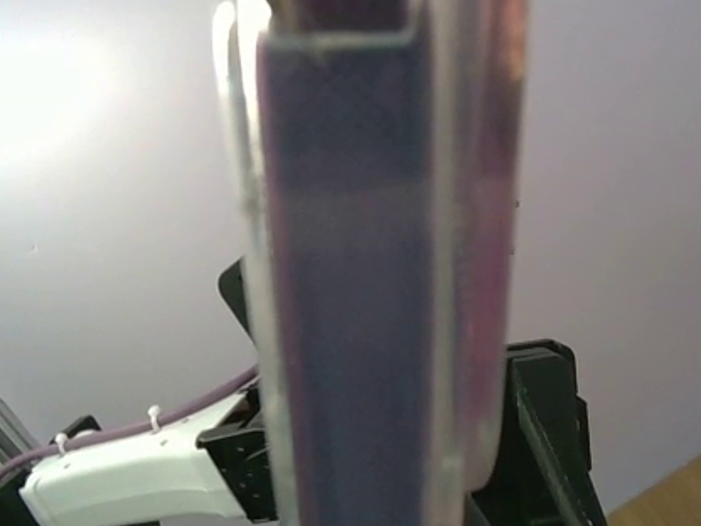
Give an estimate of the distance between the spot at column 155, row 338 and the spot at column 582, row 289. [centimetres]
48.6 centimetres

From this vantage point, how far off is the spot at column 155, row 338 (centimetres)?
75.4 centimetres

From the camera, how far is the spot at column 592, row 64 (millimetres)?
701 millimetres

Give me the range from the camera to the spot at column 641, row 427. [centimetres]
75.7 centimetres

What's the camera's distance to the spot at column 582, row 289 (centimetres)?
73.6 centimetres

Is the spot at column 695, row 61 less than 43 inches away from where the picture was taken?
yep

